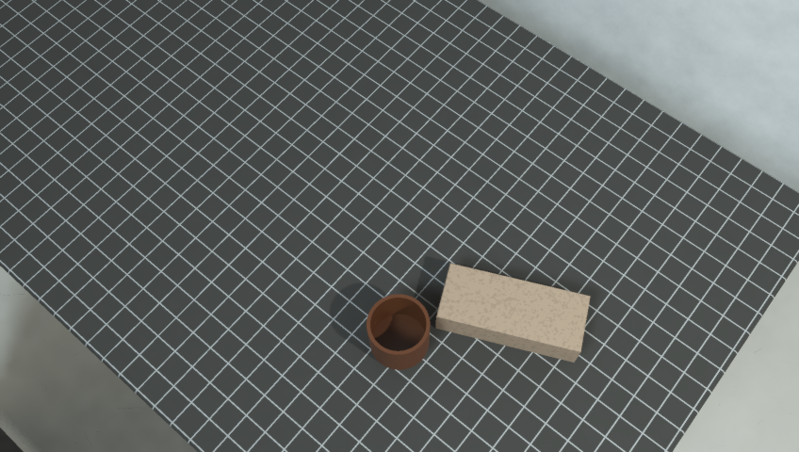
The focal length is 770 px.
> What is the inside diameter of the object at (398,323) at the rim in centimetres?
approx. 4.8 cm
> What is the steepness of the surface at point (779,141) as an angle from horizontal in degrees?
approx. 90°
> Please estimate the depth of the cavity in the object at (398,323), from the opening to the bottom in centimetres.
approx. 4.2 cm
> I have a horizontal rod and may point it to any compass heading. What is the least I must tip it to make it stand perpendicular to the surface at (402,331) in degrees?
approx. 90°
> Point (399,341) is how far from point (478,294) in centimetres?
approx. 8.2 cm
